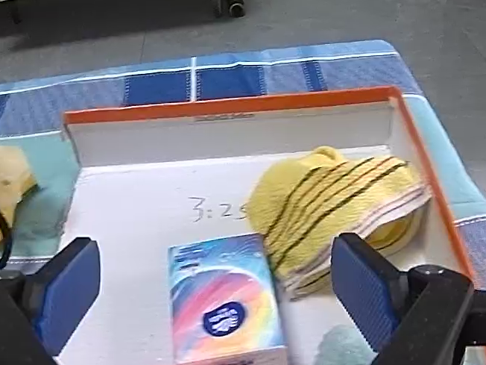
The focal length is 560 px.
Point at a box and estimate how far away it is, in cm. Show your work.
Position in the image: (225, 322)
Endpoints: (171, 317), (276, 299)
Span in the image = sqrt((276 - 171)^2 + (317 - 299)^2) = 107 px
Actual span ≈ 5.2 cm
Distance = focal length * actual span / span in the image = 560 * 5.2 / 107 = 27.2 cm
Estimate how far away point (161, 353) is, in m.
0.271
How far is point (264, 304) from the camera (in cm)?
25.8
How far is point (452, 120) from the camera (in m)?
1.000
